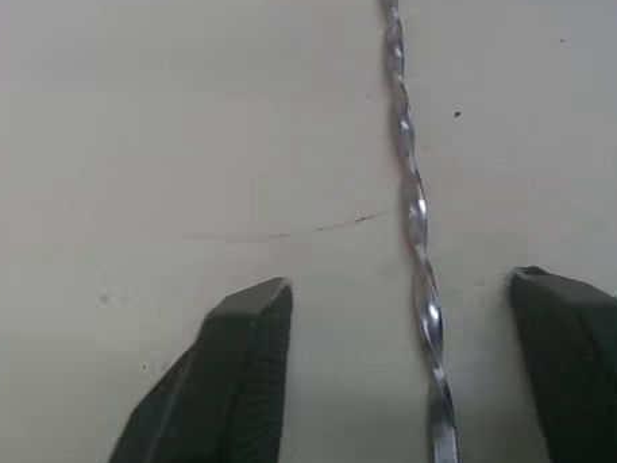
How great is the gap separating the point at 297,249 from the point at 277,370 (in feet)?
0.103

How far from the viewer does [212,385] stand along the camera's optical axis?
2.53 inches

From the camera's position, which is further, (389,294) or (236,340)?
(389,294)

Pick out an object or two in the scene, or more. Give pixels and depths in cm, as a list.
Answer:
- twisted handle (416, 215): 10.6 cm

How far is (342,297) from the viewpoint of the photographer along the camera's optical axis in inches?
4.02

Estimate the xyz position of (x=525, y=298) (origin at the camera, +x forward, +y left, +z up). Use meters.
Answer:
(0.084, -0.035, -0.011)

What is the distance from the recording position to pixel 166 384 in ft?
0.227

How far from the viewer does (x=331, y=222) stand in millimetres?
109

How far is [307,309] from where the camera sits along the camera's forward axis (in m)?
0.102

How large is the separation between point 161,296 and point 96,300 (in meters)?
0.014

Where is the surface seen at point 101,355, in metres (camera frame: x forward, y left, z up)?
(0.107, 0.040, -0.024)

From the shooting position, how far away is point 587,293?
0.073 m

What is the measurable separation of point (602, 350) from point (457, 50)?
81mm

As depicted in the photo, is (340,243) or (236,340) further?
(340,243)

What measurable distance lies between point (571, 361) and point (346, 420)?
40 millimetres

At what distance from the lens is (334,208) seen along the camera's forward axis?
111mm

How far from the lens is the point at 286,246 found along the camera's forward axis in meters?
0.109
